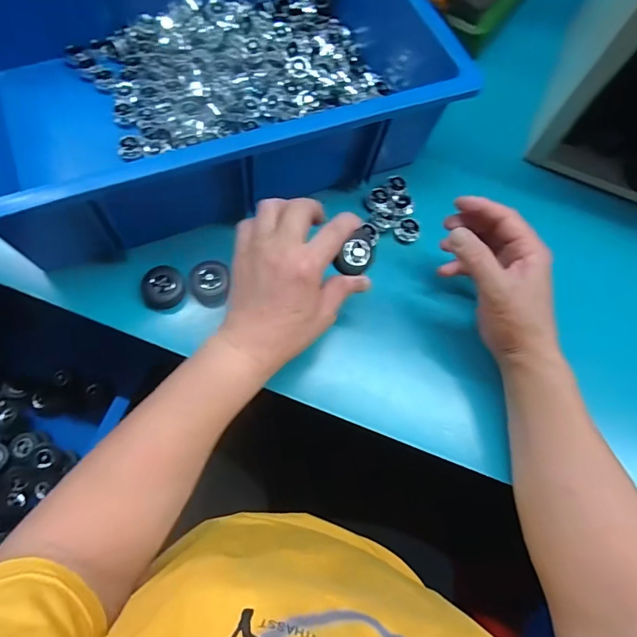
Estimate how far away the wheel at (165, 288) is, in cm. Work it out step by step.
Edge pixels: (140, 287), (185, 287)
Actual size: about 4.2 cm
Size in the image = 185 - 140 = 45 px
Focal length: about 420 px
Distance = focal length * actual size / size in the image = 420 * 4.2 / 45 = 39.2 cm
